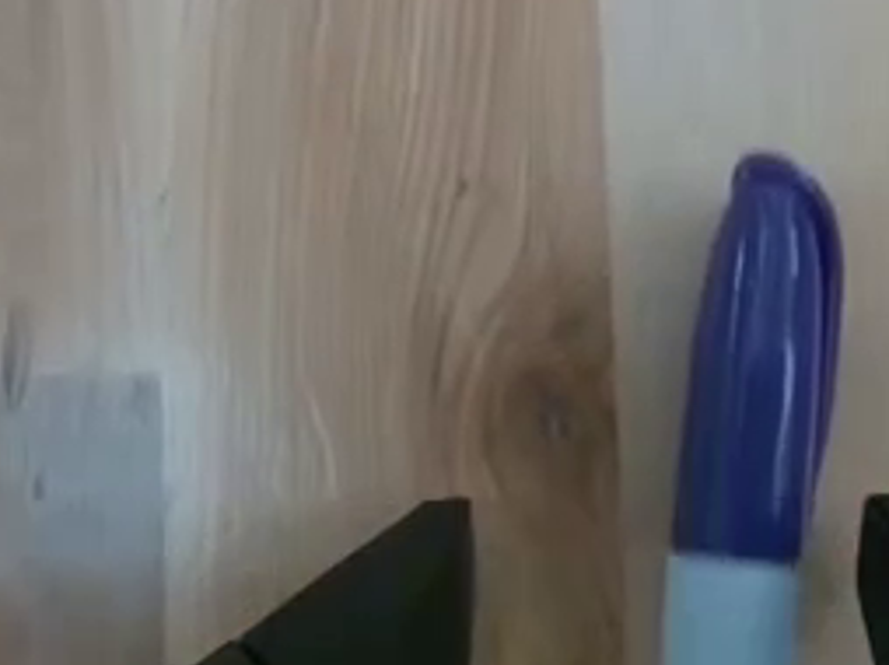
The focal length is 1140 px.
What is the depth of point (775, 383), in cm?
10.3
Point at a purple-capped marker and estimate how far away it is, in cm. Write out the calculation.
Pixel: (764, 344)
Edge pixels: (670, 560), (795, 575)
Apparent span = sqrt((795 - 670)**2 + (575 - 560)**2) = 126 px
Actual span ~ 1.1 cm
Distance from the camera = focal length * actual span / apparent span = 1140 * 1.1 / 126 = 10.0 cm
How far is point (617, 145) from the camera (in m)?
0.114
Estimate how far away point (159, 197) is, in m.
0.108
